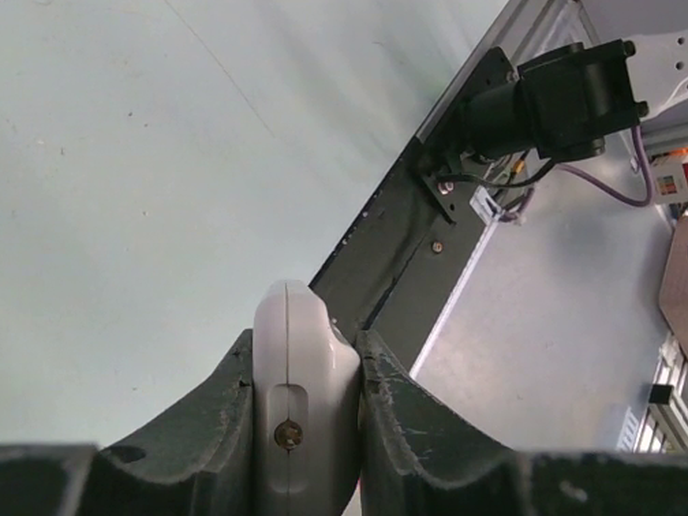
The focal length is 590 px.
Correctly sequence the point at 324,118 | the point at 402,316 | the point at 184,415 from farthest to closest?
the point at 402,316
the point at 324,118
the point at 184,415

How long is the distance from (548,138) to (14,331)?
1.313 ft

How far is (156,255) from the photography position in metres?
0.36

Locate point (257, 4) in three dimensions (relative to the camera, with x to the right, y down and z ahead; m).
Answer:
(-0.063, -0.183, 0.424)

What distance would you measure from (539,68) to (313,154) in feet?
0.62

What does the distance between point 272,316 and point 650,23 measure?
0.78 m

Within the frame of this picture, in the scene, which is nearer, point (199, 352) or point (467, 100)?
point (199, 352)

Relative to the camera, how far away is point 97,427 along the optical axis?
324 mm

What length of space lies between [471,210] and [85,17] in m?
0.36

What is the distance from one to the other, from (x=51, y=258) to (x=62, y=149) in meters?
0.06

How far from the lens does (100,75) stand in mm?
344

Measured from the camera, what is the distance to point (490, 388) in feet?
1.83

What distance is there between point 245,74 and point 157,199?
116 millimetres

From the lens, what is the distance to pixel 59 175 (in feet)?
1.06

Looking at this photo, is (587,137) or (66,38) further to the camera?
(587,137)

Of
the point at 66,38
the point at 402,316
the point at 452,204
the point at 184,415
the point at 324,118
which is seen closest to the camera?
the point at 184,415

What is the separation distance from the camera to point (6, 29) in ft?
1.02

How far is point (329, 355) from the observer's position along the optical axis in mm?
105

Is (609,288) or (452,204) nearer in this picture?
(452,204)

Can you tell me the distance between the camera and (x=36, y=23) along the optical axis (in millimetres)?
322

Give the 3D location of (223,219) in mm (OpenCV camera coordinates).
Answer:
(-81, -26, 390)

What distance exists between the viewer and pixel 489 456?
0.07 meters

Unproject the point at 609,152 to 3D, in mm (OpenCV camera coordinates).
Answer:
(338, -135, 763)
